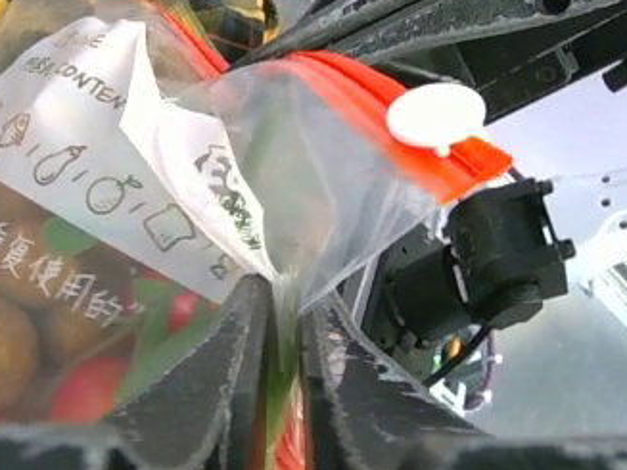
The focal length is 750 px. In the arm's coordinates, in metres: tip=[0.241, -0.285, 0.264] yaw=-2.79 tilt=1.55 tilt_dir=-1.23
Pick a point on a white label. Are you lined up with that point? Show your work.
White label: at (41, 131)
Going straight down, the gripper lands at: (281, 283)
Error right in the image ≈ -0.044 m
Error up in the image ≈ 0.035 m
Image right, in the arm's axes = (cos(yaw), sin(yaw)) = (cos(-2.79), sin(-2.79)) = (-0.939, -0.344)
Image up, in the arm's axes = (-sin(yaw), cos(yaw)) = (0.344, -0.939)
Move = error right × image right + error up × image up = -0.044 × (-0.939, -0.344) + 0.035 × (0.344, -0.939) = (0.053, -0.018) m
Target = tip + move = (0.241, -0.285) + (0.053, -0.018) = (0.294, -0.303) m
Distance to move = √(0.053² + (-0.018)²) = 0.056 m
Lined up (within 0.02 m)? 0.056 ≥ 0.02, so no
